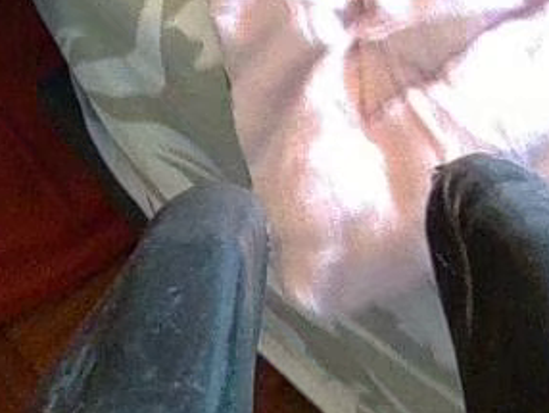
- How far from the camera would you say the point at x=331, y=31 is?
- 8.2 inches
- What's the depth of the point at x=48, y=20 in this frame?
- 13.2 inches
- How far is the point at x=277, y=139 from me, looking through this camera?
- 8.5 inches
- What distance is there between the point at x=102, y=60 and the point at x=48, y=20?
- 1.3 inches
